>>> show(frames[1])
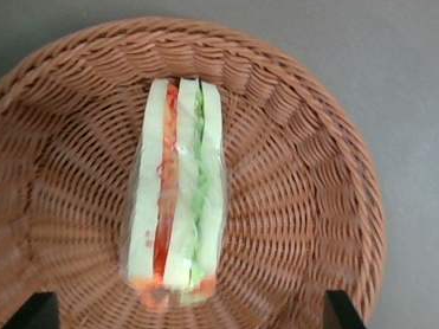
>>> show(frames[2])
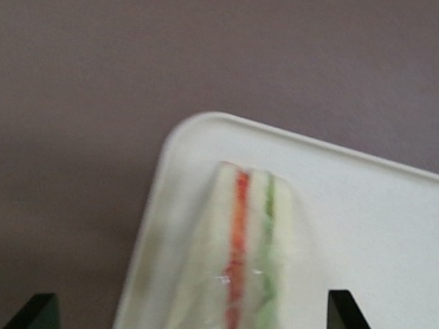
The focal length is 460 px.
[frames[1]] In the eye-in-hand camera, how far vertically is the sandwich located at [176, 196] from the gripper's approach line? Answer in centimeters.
1.1 up
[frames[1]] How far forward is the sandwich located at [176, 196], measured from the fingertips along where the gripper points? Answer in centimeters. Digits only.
9.1
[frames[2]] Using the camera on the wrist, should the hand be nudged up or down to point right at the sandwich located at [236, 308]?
down
